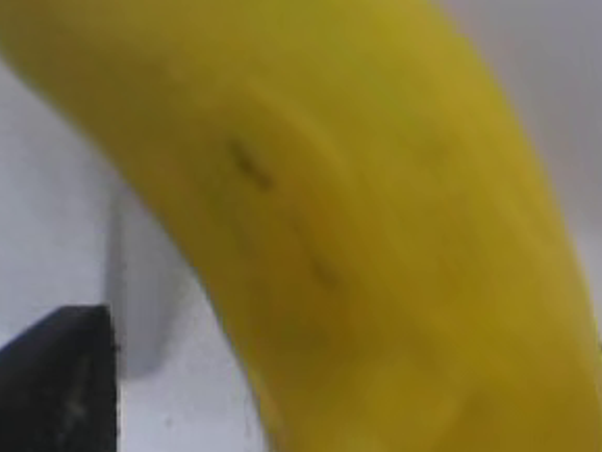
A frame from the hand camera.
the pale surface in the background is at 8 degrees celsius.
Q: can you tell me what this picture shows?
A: a blurry close-up of a yellow banana with a few dark marks, over a pale grey surface, with a dark shape at the lower left edge.
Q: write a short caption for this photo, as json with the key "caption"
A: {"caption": "close-up of a ripe banana on a pale surface"}
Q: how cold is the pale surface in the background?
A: it's at 8 degrees celsius.
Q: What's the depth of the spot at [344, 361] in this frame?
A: About 10.2cm from the camera.
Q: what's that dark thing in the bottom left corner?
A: probably part of the gripper
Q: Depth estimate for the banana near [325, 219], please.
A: It's about 9.9cm away.
